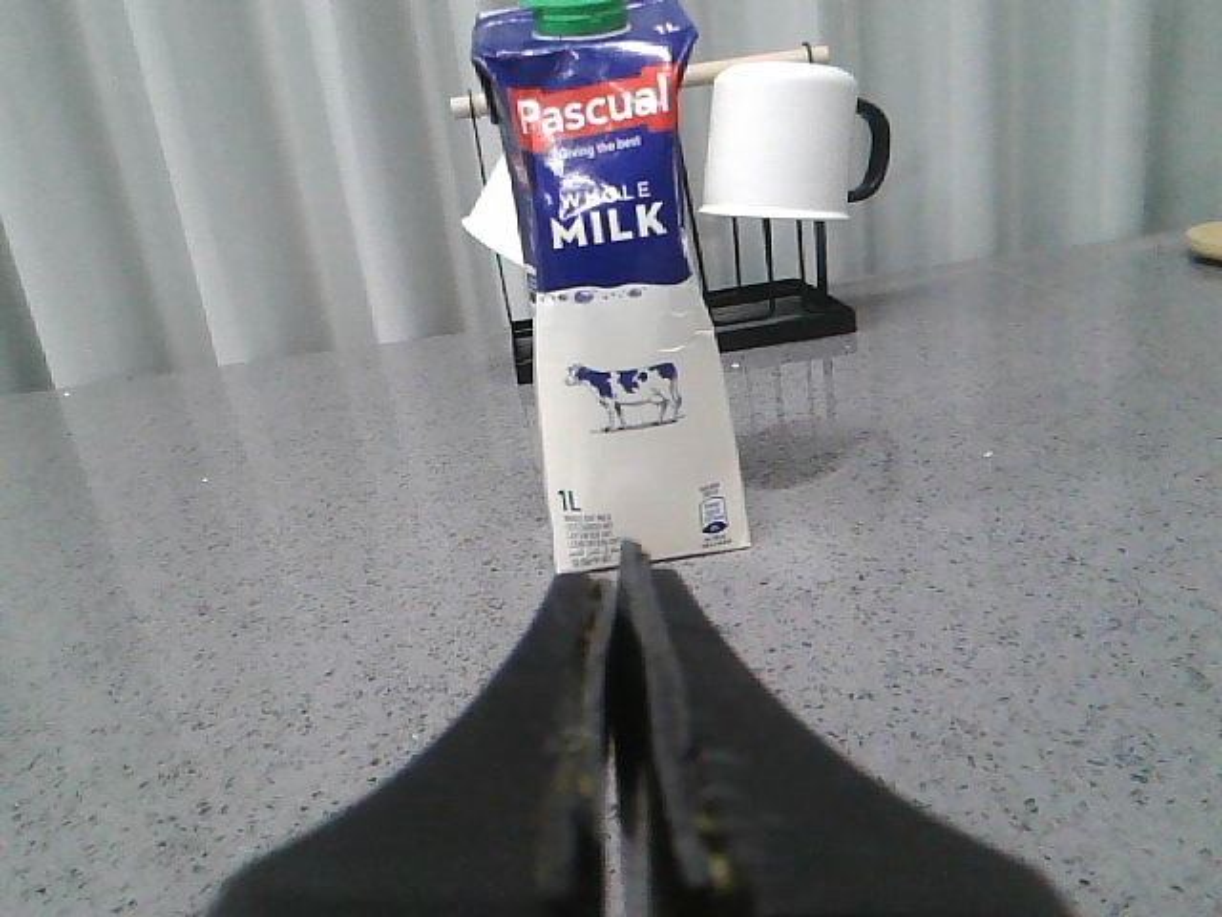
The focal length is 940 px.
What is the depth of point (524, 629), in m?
0.321
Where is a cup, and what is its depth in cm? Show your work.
Location: (783, 115)
Edges: (793, 219), (802, 63)
Size in the image = sqrt((802 - 793)**2 + (219 - 63)**2) = 156 px
True size ~ 8.6 cm
Distance = focal length * true size / size in the image = 940 * 8.6 / 156 = 51.8 cm
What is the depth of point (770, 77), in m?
0.538
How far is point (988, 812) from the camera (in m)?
0.222
